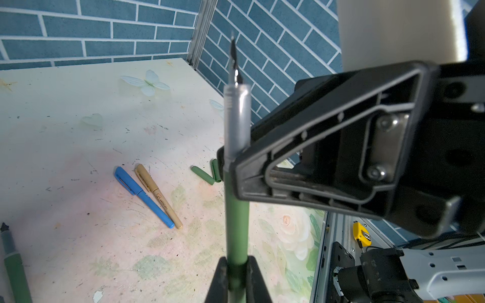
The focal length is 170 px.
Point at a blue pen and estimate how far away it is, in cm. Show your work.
Position in the image: (122, 176)
Edges: (115, 169), (172, 228)
Span in pixels = sqrt((172 - 115)^2 + (228 - 169)^2) = 82 px
Actual span: about 13.5 cm
Depth = focal length * actual span / span in pixels = 170 * 13.5 / 82 = 28.0 cm
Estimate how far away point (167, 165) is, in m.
0.35
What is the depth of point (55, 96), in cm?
31.9
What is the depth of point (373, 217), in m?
0.08
